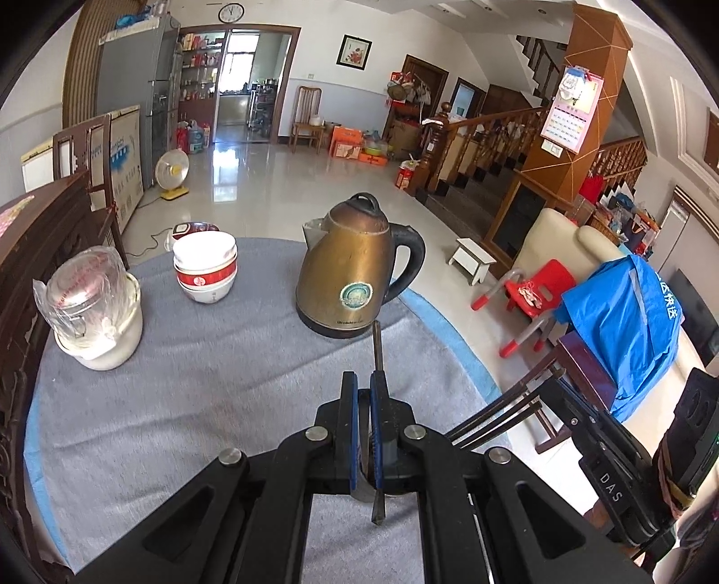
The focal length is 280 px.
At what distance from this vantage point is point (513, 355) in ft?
4.73

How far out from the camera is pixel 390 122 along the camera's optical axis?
4.02m

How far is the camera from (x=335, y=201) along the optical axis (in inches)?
93.24

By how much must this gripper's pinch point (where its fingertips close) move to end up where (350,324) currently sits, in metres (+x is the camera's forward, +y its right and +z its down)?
(0.323, -0.014, -0.008)

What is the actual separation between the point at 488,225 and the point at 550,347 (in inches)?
50.18

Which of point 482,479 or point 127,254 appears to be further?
point 127,254

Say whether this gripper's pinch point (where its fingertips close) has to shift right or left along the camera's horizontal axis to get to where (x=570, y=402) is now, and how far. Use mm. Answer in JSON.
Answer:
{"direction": "right", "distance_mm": 143}

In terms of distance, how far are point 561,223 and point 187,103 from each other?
448.6 cm

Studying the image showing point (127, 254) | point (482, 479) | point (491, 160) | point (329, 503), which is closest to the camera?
point (482, 479)

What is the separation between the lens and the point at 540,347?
148.4 cm

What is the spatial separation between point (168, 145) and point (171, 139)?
0.20 metres

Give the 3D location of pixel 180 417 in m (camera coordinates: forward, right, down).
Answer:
(0.301, -0.245, 0.150)

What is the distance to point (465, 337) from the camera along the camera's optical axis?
4.775 ft

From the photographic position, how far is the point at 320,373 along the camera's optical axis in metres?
0.42

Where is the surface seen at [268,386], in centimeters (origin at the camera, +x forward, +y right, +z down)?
(37.8, -13.3, 11.4)

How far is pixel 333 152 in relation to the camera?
11.735 ft

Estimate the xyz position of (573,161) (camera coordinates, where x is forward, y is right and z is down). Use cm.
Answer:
(125.6, 146.6, -100.6)

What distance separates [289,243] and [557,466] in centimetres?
159.0

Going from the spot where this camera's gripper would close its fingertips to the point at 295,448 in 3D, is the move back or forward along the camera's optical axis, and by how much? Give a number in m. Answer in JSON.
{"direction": "back", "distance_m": 0.059}

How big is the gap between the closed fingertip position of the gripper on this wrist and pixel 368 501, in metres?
0.25

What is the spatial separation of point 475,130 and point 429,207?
3.738 feet

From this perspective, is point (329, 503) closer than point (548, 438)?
Yes

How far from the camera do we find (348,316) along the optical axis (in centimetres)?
43.9

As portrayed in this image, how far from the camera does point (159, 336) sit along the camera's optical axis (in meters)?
0.38

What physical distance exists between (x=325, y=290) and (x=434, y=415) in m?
0.26

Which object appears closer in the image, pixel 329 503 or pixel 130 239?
pixel 329 503

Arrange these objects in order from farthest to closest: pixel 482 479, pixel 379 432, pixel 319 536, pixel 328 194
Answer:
pixel 328 194, pixel 319 536, pixel 379 432, pixel 482 479
